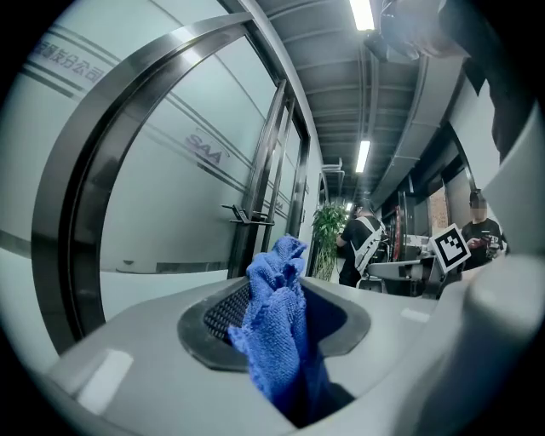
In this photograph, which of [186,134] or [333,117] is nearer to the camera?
[186,134]

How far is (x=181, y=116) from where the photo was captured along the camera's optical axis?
377mm

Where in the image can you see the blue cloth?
[275, 336]

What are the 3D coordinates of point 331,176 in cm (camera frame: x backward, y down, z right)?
(-340.9, -116.6, 172.6)

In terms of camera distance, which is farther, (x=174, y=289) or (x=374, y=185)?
(x=374, y=185)

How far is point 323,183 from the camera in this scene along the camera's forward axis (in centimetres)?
323.0

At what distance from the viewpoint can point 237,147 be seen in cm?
68.0

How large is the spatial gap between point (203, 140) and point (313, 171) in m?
2.11

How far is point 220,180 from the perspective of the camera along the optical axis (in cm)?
60.8

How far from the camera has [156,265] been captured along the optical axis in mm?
362

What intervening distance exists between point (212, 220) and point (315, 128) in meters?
2.85

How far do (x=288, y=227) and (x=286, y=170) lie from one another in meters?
0.64

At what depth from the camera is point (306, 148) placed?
1.70m

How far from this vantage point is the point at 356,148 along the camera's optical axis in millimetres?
2583

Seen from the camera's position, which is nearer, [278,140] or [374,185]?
[278,140]

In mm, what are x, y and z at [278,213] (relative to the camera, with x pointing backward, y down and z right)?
(-1238, -38, 71)

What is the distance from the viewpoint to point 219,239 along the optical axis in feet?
2.08

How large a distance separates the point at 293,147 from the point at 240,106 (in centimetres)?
95.0
